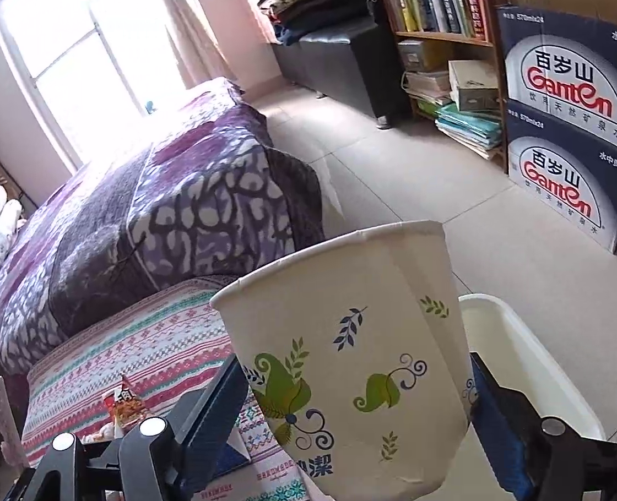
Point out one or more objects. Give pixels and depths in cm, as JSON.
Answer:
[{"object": "white paper cup", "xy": [349, 381], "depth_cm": 8.5}, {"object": "white bin", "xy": [536, 354], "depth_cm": 23.9}]

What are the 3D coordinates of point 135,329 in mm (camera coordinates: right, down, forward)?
(-273, 117, 472)

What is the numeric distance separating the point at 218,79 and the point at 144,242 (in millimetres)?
1277

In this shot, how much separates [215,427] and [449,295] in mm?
79

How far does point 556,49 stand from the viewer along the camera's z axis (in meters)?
0.42

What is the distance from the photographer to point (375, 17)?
925 millimetres

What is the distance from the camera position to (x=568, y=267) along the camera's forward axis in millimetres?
536

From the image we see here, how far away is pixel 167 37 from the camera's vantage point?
1.84 m

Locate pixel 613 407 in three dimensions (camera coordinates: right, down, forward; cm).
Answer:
(47.5, 24.5, 32.8)

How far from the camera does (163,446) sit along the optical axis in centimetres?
7.2

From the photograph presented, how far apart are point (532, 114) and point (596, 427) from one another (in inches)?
25.55

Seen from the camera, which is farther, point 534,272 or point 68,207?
point 68,207

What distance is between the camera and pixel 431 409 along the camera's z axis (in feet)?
0.27

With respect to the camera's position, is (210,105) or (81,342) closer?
(81,342)

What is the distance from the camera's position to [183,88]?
2132 millimetres

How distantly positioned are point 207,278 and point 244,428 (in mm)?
299

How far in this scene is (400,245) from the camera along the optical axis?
0.09m

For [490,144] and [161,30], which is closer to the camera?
[490,144]
